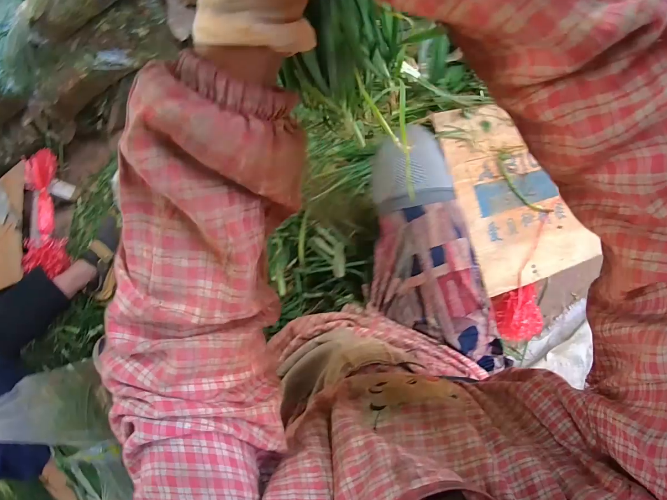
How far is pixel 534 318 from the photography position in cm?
56.3

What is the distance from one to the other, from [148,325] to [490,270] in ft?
1.601

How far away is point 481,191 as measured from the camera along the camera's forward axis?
1.707ft

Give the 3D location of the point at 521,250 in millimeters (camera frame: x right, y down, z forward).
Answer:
(311, 5, 504)

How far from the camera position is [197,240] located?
0.146 m

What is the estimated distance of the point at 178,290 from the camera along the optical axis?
150 millimetres

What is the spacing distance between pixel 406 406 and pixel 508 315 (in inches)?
17.37

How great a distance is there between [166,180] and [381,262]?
360 millimetres

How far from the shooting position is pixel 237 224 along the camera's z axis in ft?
0.476

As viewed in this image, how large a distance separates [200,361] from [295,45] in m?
0.149

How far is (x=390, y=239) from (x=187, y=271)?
1.022 feet

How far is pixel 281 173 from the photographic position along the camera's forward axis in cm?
13.9

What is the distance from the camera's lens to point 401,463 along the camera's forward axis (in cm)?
15.1

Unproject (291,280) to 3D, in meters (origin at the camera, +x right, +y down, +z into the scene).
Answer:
(-0.072, 0.054, 0.589)

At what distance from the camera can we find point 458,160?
52.2 centimetres

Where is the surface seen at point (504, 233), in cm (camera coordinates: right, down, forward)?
(28.1, -2.4, 50.9)

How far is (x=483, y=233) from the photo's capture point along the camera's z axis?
0.511 m
